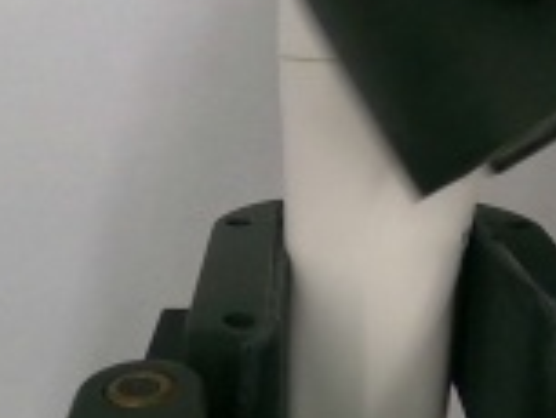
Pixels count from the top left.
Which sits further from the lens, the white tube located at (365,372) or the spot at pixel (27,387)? Probably the spot at pixel (27,387).
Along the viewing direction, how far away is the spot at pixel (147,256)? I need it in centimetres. That's 16.6 cm.
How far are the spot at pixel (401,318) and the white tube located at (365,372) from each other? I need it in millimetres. That's roughly 8 mm.
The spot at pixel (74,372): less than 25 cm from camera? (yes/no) yes
